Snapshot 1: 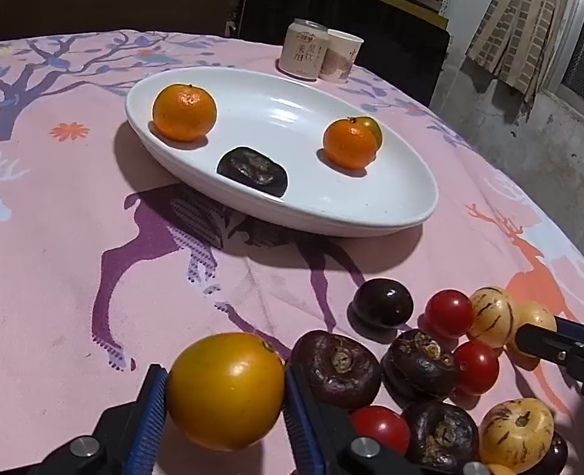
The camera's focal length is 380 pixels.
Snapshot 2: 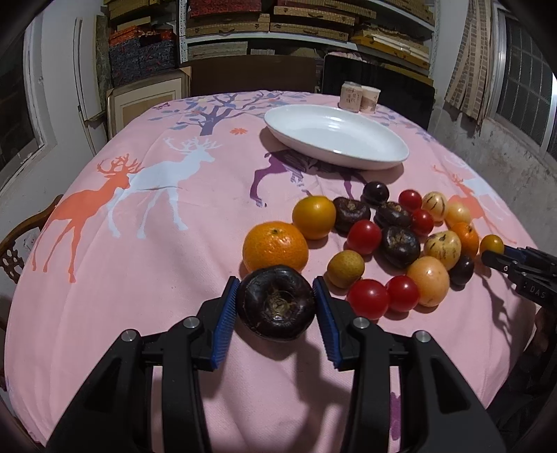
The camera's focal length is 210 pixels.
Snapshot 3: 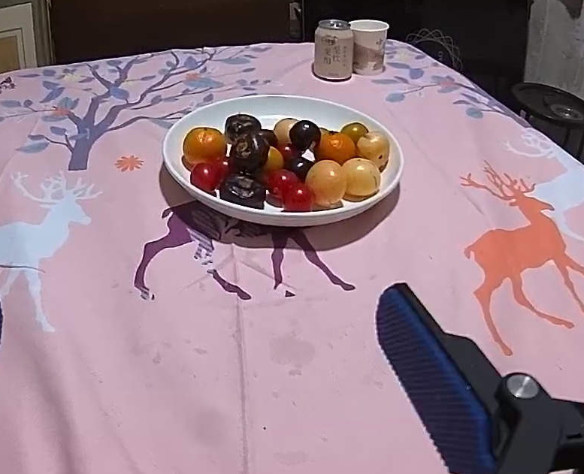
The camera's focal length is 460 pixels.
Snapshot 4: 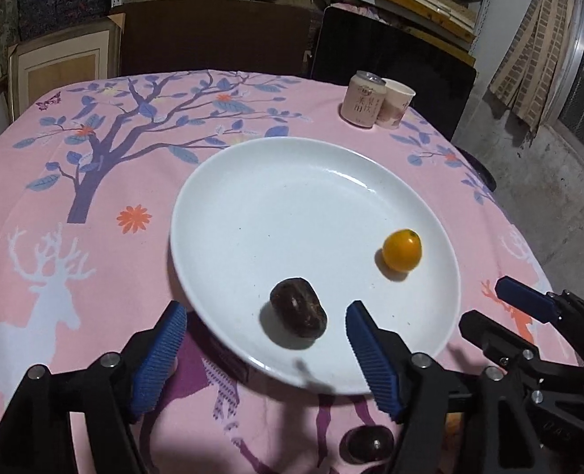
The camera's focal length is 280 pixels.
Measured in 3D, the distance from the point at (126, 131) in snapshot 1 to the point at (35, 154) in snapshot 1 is 7.6 cm.
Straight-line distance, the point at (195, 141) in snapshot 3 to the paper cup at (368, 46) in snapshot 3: 41.0 cm.
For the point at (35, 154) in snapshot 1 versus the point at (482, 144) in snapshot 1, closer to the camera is the point at (35, 154) in snapshot 1.
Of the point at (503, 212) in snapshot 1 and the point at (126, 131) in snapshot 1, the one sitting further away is the point at (503, 212) in snapshot 1.
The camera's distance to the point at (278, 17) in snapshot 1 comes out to 122.8 cm.
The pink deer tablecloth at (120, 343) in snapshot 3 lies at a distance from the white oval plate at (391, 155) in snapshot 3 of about 34.2 cm.
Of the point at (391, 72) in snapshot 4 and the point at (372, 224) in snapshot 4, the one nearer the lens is the point at (372, 224) in snapshot 4.
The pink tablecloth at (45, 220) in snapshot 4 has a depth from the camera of 18.6 cm.
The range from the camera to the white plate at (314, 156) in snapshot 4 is 30.0 cm.
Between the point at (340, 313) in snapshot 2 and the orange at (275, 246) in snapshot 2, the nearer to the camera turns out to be the point at (340, 313) in snapshot 2.
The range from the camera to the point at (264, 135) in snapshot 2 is 34.5 cm.
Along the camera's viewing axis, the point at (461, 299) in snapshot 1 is 20.8 cm out.
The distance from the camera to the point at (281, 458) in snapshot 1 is 13.0 cm.
